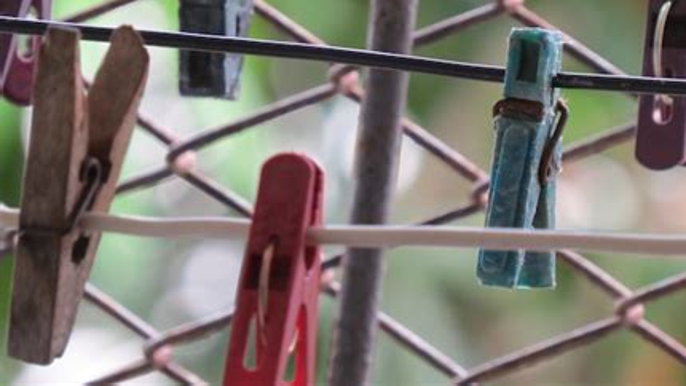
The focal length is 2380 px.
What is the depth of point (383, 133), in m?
0.67
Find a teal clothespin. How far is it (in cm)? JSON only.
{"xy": [525, 157], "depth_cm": 53.0}
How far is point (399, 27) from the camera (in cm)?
67.4
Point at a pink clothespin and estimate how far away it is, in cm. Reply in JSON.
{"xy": [677, 48], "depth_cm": 56.7}
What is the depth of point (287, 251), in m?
0.53
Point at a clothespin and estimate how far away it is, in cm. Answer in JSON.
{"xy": [69, 184], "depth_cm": 52.4}
